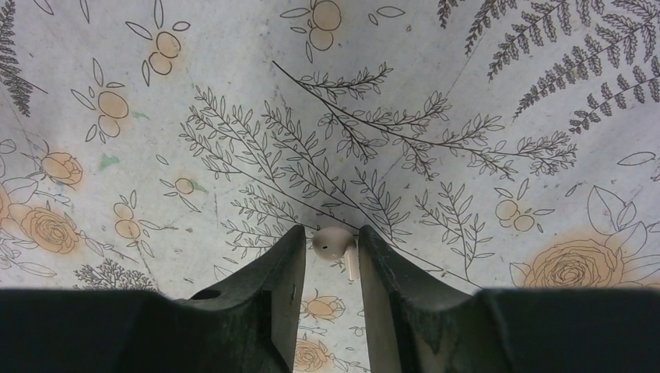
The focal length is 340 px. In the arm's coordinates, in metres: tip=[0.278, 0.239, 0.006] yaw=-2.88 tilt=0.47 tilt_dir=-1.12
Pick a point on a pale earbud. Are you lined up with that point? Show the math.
Pale earbud: at (333, 241)
Spot straight below the gripper: (331, 230)
Gap right in the image ≈ 0.001 m
Gap up in the image ≈ -0.004 m
Image right, in the arm's axes = (cos(yaw), sin(yaw)) = (cos(-2.88), sin(-2.88)) = (-0.966, -0.259)
Image up, in the arm's axes = (-sin(yaw), cos(yaw)) = (0.259, -0.966)
Move = gap right * image right + gap up * image up = 0.001 * (-0.966, -0.259) + (-0.004) * (0.259, -0.966) = (-0.002, 0.004) m
Target = tip + move = (0.278, 0.239) + (-0.002, 0.004) = (0.276, 0.243) m
Length of the move = sqrt((-0.002)^2 + 0.004^2) = 0.004 m
Lined up (within 0.02 m)? 0.004 < 0.02, so yes
